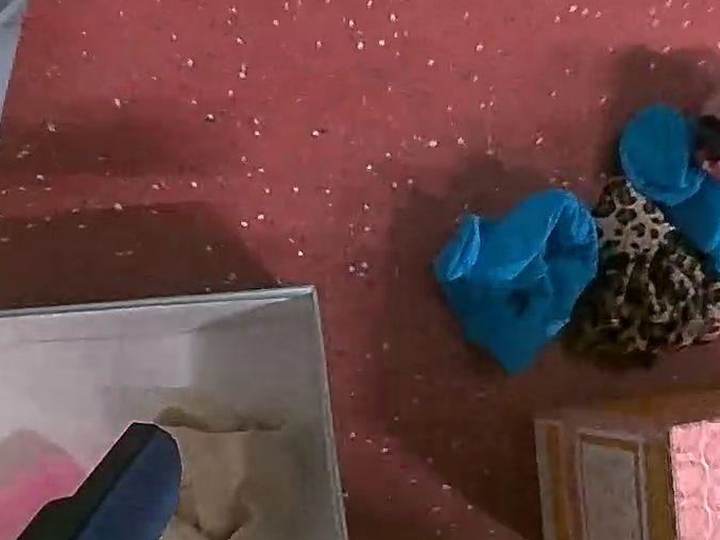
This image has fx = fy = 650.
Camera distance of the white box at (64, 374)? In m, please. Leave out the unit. 0.28
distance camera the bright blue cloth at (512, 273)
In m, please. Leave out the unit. 0.29
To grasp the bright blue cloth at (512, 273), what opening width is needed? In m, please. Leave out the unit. 0.08
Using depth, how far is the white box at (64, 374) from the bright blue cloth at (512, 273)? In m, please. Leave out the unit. 0.23
